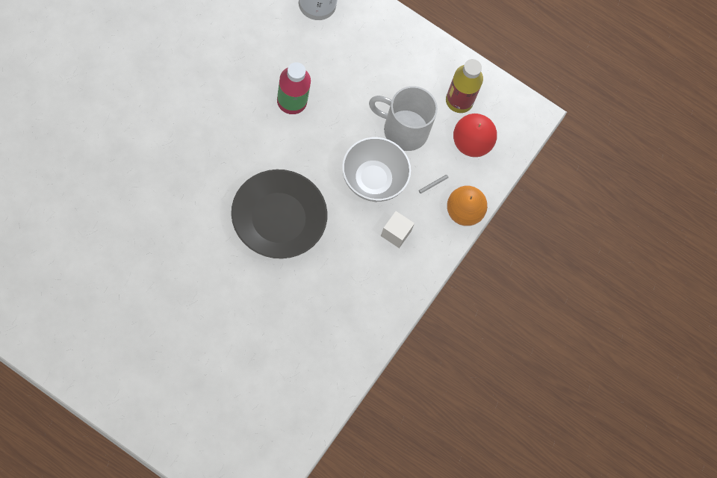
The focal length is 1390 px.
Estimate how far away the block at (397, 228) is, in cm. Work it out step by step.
Actual span ≈ 4.9 cm
Edge pixels: (389, 241), (405, 217)
Span in the image = √((405 - 389)² + (241 - 217)²) = 29 px
Depth = focal length · actual span / span in the image = 1390 · 4.9 / 29 = 234.9 cm
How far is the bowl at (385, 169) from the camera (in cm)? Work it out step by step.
Actual span ≈ 11.4 cm
Edge pixels: (343, 169), (410, 169)
Span in the image = 410 - 343 = 67 px
Depth = focal length · actual span / span in the image = 1390 · 11.4 / 67 = 236.5 cm
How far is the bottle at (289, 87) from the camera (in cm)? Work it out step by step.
Actual span ≈ 5.1 cm
Edge pixels: (278, 86), (308, 90)
Span in the image = √((308 - 278)² + (90 - 86)²) = 30 px
Depth = focal length · actual span / span in the image = 1390 · 5.1 / 30 = 236.3 cm
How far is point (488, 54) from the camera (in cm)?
357.2
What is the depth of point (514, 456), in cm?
319.9
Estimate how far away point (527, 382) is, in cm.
326.7
